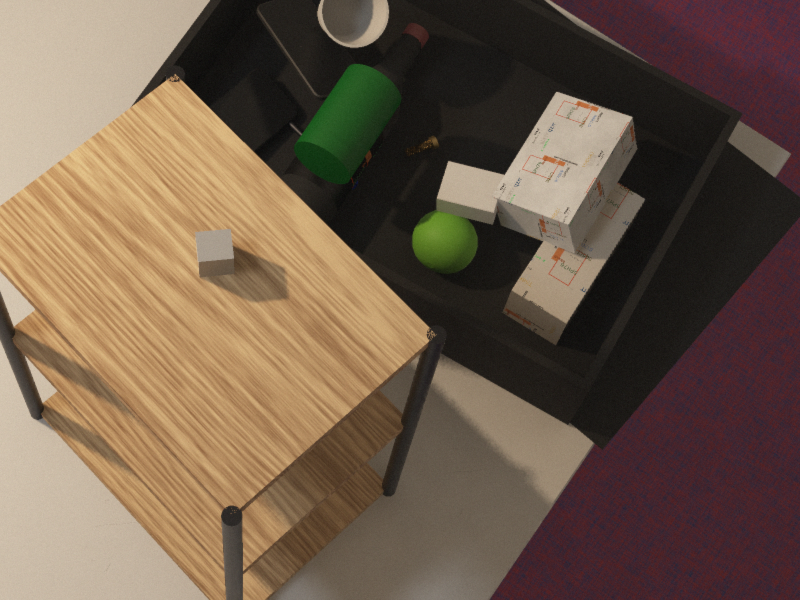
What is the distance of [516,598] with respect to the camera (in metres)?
2.55

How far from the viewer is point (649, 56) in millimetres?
2954

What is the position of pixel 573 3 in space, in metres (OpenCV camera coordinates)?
(0.325, -0.555, 2.982)

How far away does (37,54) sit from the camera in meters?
1.94

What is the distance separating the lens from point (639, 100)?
1927 millimetres

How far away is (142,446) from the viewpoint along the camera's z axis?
4.960 feet

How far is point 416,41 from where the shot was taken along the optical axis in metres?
1.93

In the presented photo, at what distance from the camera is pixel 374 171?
191.9cm

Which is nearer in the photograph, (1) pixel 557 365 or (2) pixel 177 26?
(1) pixel 557 365

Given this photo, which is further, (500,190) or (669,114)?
(669,114)

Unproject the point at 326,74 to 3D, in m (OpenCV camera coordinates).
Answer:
(-0.086, -0.263, 1.856)

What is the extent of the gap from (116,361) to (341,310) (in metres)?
0.19

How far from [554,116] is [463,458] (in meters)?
0.41

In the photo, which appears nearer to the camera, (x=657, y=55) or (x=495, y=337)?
(x=495, y=337)

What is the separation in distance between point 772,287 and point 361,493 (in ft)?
4.18

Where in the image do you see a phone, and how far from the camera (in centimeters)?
(306, 44), 187.2 centimeters

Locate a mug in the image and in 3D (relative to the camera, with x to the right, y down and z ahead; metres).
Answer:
[348,124], at (-0.056, -0.191, 1.735)

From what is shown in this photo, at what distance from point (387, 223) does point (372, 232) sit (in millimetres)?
22

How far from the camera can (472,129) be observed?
1952 mm
